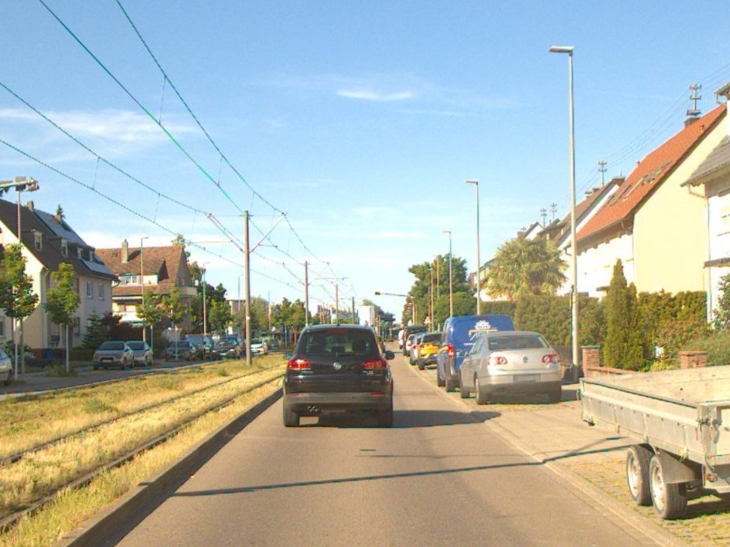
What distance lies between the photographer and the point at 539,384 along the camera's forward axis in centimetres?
2550

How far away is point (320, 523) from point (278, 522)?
351 mm

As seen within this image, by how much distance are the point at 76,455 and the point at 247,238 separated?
145 ft

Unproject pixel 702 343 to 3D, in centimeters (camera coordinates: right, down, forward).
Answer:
(695, 137, 2575)

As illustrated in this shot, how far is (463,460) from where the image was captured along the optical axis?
49.7ft

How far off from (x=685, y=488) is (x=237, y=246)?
50.3 meters

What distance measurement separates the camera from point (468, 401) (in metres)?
27.3

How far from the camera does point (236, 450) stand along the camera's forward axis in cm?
1659

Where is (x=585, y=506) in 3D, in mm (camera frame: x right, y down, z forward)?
(1982, 2004, 11205)

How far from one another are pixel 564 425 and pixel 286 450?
524 centimetres

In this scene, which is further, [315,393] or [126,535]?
[315,393]

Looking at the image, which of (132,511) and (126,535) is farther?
(132,511)

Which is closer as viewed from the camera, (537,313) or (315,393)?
(315,393)

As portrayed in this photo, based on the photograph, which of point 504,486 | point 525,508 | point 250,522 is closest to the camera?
point 250,522

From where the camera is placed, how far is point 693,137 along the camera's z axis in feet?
186

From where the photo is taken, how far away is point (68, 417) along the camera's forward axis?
2370 centimetres

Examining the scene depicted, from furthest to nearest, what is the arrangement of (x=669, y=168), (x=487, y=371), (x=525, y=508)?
1. (x=669, y=168)
2. (x=487, y=371)
3. (x=525, y=508)

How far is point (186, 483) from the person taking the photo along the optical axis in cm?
1286

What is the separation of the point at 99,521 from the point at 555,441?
9.07 meters

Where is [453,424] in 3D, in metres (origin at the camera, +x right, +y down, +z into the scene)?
(1.49, 2.43, 20.93)

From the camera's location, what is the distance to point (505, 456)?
15.4 meters

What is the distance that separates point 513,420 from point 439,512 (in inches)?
413

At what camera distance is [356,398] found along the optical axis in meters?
19.7
